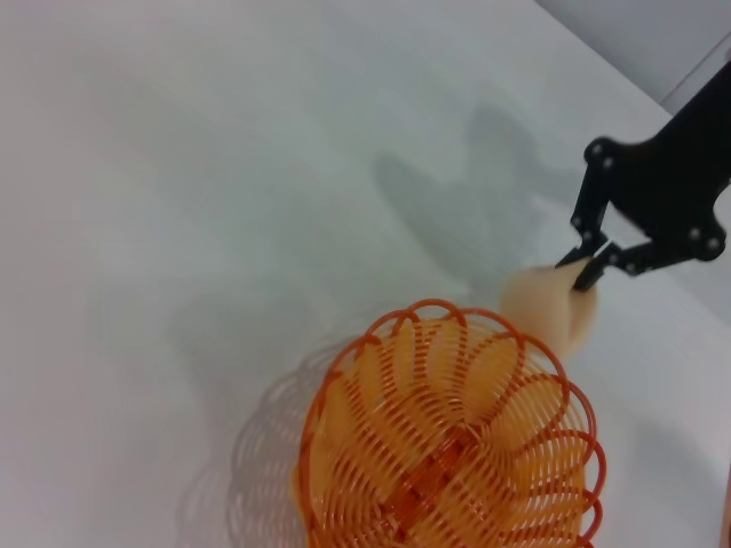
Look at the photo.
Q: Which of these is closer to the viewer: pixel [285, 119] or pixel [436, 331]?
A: The nearer one is pixel [436, 331].
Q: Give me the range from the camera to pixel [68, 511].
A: Around 25.5 centimeters.
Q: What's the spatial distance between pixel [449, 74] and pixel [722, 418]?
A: roughly 35.0 centimeters
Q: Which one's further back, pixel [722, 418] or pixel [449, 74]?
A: Looks like pixel [449, 74].
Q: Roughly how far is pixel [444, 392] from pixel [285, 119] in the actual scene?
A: Around 21.9 centimeters.
